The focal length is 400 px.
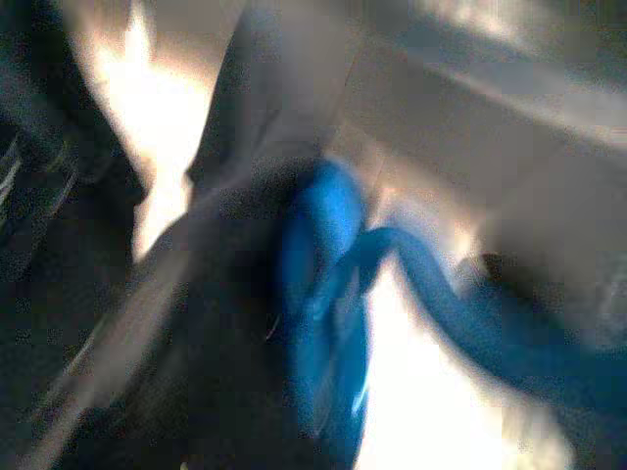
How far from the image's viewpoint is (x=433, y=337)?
67mm

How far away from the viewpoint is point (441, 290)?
69 millimetres

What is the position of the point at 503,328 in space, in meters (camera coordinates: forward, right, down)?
(0.063, 0.030, 0.016)

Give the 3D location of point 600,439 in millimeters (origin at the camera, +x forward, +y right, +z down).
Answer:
(51, 37, 27)

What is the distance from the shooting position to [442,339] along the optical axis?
6.8cm

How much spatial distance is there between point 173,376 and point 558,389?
0.063 metres

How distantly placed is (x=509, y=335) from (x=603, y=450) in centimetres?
1.8

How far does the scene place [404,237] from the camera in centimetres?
7.3

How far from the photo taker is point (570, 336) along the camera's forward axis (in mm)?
62

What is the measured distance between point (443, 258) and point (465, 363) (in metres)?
0.018

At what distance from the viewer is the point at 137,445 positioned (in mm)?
64

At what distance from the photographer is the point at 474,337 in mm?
65

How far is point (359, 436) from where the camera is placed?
0.076 m

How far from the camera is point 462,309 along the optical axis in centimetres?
6.7

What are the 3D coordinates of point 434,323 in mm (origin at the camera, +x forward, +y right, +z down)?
(68, 21, 16)
